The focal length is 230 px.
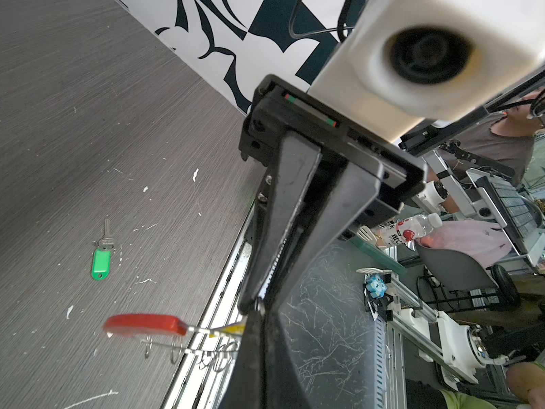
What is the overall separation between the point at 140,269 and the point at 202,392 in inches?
8.27

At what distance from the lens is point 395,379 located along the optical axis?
628 millimetres

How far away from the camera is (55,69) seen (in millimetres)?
417

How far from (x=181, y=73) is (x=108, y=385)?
646 mm

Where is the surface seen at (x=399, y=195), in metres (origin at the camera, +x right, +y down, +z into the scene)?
(0.075, -0.005, 0.140)

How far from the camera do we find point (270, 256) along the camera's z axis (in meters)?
0.100

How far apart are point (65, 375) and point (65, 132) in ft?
1.178

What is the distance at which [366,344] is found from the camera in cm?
61.6

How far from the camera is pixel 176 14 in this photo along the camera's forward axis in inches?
24.24

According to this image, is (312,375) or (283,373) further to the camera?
(312,375)

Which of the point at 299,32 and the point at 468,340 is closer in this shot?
the point at 299,32

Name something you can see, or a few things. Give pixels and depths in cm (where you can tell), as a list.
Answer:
- thin wire keyring (204, 352)
- dark woodgrain bench (32, 141): 35.4 cm

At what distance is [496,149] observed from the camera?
1.143 meters

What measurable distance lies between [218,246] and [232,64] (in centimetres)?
51.6

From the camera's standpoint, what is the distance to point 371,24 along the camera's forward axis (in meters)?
0.065

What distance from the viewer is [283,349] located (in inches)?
2.85

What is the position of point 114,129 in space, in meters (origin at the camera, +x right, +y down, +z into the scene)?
(-0.322, -0.143, 0.443)

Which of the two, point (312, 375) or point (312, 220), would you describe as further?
point (312, 375)
